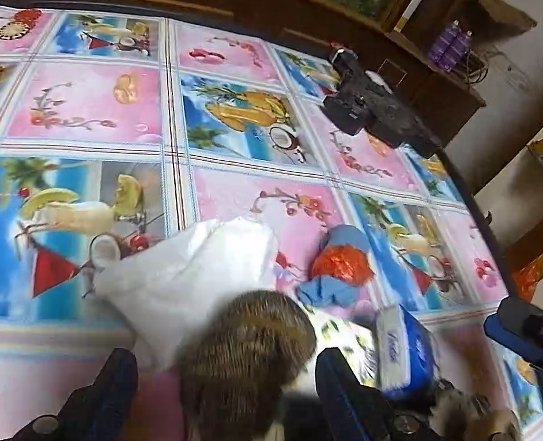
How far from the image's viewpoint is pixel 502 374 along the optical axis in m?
0.294

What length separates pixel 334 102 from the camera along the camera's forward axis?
1.348ft

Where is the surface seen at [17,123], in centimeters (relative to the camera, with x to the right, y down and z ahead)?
(-19.7, -8.5, 22.2)

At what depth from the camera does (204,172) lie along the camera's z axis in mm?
271

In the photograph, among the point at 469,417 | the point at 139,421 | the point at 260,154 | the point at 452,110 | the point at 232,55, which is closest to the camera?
the point at 139,421

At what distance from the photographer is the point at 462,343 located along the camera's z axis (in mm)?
289

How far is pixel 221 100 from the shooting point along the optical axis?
0.346 m

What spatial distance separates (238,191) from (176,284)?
4.51 inches

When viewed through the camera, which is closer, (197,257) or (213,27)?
(197,257)

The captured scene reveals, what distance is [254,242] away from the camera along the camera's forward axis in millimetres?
199

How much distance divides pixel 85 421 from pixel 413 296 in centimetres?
28.3

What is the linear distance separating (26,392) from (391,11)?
152.1 cm

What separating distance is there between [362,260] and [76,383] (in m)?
0.193

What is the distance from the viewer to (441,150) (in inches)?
20.86

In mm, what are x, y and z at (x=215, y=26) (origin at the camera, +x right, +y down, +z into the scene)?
(-74, -294, 476)

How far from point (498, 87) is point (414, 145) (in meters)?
1.360

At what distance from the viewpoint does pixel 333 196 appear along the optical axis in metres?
0.325

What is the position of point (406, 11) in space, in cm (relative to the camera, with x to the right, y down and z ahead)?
(62.1, -93.2, 130.3)

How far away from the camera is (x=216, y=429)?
0.423 ft

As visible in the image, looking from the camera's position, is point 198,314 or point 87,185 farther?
point 87,185

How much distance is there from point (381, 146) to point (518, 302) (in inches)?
11.28

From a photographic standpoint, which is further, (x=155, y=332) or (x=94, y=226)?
(x=94, y=226)

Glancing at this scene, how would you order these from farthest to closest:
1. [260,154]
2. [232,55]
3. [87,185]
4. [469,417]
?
[232,55], [260,154], [87,185], [469,417]
